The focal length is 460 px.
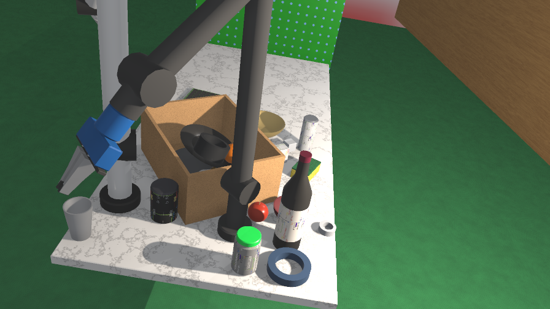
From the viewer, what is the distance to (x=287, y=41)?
2.404 m

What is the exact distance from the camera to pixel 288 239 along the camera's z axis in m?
1.231

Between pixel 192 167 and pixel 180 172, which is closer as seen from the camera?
pixel 180 172

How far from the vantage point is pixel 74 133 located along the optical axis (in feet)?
8.839

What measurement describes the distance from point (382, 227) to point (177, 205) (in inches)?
55.90

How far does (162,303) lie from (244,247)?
2.869ft

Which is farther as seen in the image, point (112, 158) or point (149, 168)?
point (149, 168)

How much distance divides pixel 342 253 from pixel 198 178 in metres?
1.186

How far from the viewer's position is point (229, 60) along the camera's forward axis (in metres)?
2.298

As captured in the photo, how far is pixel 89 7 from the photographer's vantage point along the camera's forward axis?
4.144 feet

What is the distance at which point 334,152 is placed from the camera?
294.3cm

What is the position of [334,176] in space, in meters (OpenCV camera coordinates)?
(0.349, 0.129, 2.727)

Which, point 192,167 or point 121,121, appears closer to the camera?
point 121,121

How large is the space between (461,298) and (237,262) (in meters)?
1.373

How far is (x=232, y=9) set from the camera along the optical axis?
2.784 ft

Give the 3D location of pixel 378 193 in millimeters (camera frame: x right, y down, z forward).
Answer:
(593, 223, 2650)

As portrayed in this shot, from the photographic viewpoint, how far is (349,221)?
2408 mm
